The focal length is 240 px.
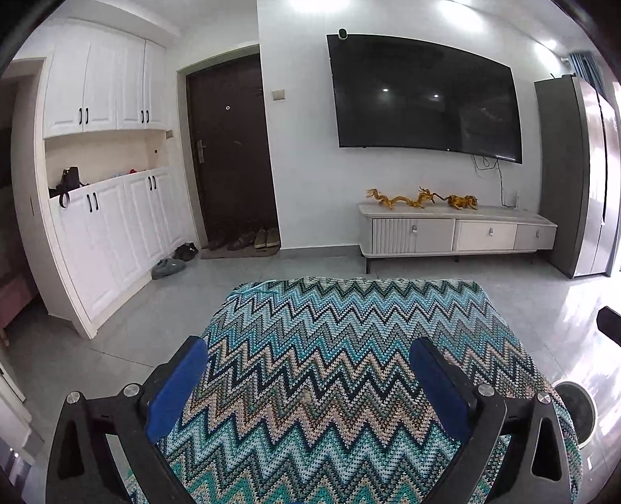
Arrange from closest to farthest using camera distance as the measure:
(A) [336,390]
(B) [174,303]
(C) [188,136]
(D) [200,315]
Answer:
(A) [336,390] → (D) [200,315] → (B) [174,303] → (C) [188,136]

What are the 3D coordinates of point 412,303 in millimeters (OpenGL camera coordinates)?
(205, -102, -453)

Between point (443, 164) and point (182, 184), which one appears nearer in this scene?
point (443, 164)

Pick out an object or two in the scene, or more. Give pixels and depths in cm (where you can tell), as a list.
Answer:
- dark door (230, 152): 219.3 cm
- wall-mounted TV (427, 97): 128.6 cm
- TV console (455, 231): 140.9 cm
- teal zigzag knitted cloth (332, 350): 36.3 cm
- fridge (577, 176)
- round white-rimmed bin (575, 413)

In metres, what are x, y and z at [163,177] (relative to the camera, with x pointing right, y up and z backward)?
(-1.377, 0.728, -1.916)

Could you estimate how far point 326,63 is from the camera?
131.0cm

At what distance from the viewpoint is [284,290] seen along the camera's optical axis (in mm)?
544

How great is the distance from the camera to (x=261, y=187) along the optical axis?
229.6 cm

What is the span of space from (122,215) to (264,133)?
1450mm

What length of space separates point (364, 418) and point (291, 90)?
1785 mm

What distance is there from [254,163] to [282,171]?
28.40 inches

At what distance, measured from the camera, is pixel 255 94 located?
1945 millimetres

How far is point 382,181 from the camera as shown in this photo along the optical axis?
1.576 metres

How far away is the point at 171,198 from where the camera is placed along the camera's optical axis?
81.21 inches

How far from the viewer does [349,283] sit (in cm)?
54.4

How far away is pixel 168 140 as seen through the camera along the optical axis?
193.8 centimetres

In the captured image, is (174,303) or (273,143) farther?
(273,143)

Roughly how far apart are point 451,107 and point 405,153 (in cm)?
53.8
